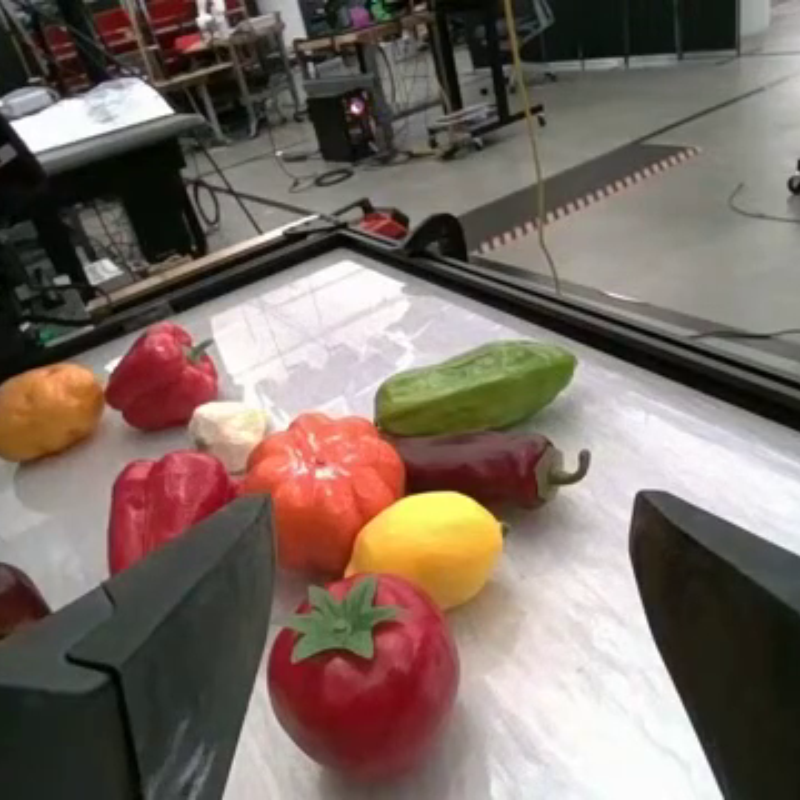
* **the cucumber left or right of hand:** right
* **forward gripper travel left to the cucumber (inches):** 12
